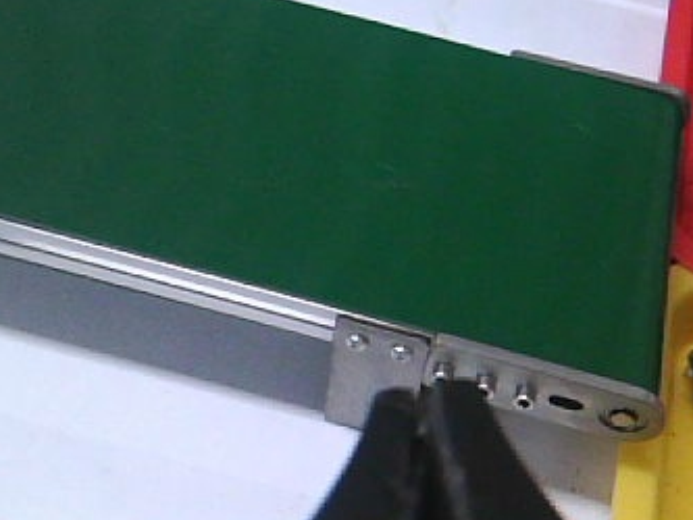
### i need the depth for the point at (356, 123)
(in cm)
40.5 centimeters.

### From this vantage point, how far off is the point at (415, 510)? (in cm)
8.9 centimeters.

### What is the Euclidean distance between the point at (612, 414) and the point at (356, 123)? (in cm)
15.0 centimeters.

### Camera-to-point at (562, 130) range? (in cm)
41.1 centimeters.

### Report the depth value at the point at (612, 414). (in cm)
34.3 centimeters.

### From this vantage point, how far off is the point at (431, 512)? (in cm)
9.1 centimeters.

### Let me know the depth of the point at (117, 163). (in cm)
38.3 centimeters.

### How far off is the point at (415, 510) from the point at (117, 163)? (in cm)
31.2 centimeters.

